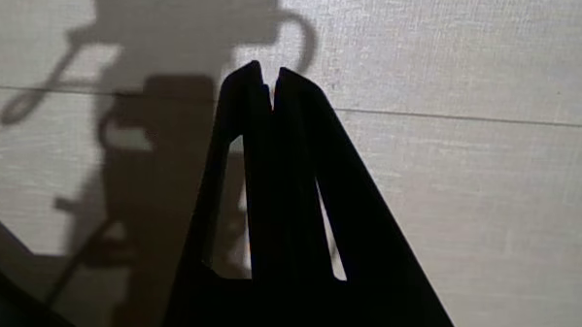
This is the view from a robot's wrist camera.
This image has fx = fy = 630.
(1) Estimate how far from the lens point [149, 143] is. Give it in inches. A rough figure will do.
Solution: 19
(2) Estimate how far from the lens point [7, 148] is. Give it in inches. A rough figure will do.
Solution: 18
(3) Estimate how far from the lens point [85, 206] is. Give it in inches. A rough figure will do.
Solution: 19
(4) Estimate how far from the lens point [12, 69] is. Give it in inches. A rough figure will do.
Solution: 17
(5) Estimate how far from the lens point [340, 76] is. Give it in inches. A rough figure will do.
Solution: 18
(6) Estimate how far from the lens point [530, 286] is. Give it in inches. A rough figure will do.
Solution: 22
